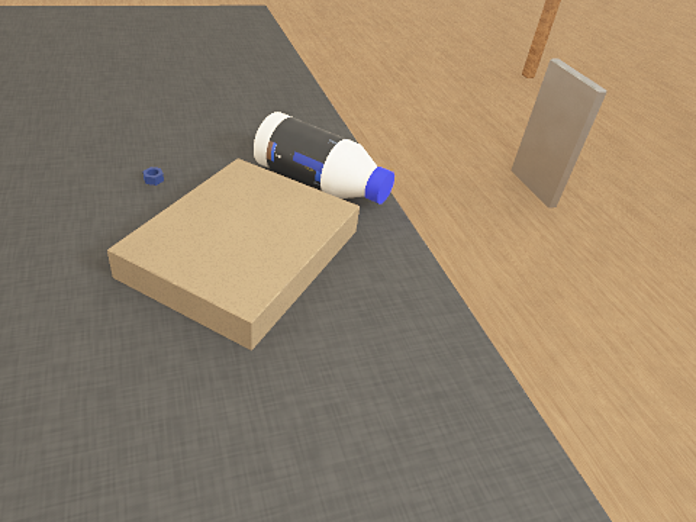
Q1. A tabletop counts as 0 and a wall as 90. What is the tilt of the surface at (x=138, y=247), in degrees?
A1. 0°

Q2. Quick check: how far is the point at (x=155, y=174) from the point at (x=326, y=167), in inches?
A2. 6.3 inches

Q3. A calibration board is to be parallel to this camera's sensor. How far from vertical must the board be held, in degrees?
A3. 41°

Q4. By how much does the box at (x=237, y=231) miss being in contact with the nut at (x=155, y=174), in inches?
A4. 2.2 inches

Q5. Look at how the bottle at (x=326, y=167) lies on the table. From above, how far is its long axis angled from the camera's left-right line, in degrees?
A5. 32°

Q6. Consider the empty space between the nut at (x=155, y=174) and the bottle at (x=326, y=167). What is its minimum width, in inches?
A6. 3.3 inches

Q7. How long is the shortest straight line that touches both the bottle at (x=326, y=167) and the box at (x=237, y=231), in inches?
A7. 0.6 inches

